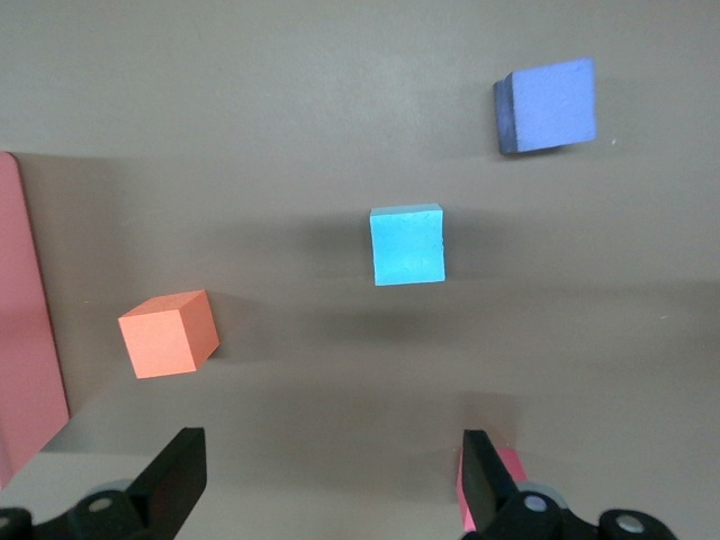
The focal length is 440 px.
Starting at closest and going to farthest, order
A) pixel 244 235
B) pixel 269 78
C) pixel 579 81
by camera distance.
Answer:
pixel 579 81
pixel 269 78
pixel 244 235

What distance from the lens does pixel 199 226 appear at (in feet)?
1.40

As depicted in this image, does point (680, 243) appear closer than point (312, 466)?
Yes

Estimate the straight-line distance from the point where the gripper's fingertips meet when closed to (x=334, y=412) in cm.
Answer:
32.2

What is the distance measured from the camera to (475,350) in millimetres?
444

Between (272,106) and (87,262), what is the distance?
251 millimetres

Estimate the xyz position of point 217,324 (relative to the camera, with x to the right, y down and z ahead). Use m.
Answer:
(-0.152, 0.052, 0.454)

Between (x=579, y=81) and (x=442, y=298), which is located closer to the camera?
(x=579, y=81)

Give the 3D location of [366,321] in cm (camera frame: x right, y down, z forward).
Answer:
(0.3, 4.7, 44.3)

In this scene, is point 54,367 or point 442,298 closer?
point 442,298

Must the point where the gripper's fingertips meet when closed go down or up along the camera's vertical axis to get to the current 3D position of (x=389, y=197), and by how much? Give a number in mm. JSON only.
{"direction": "up", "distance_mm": 135}

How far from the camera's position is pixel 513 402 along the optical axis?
1.499ft

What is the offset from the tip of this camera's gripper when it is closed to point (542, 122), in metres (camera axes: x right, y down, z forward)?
(0.146, -0.178, 0.163)

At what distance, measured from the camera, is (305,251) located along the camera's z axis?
0.43m

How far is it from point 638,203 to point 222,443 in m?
0.50

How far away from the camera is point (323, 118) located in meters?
0.39

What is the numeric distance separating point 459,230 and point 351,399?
212 mm

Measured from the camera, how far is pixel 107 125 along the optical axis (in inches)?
16.00

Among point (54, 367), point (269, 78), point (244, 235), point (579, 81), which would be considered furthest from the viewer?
point (54, 367)

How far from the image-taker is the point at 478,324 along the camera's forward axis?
17.20 inches

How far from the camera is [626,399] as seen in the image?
449mm

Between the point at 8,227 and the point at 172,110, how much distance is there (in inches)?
7.51

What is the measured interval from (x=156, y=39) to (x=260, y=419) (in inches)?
15.26

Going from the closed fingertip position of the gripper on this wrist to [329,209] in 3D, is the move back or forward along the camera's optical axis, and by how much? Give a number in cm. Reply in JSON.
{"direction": "forward", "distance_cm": 25.1}

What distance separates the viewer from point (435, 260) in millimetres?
364

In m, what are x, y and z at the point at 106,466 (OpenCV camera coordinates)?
(-0.305, 0.227, 0.512)

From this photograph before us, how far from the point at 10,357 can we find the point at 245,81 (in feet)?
1.11
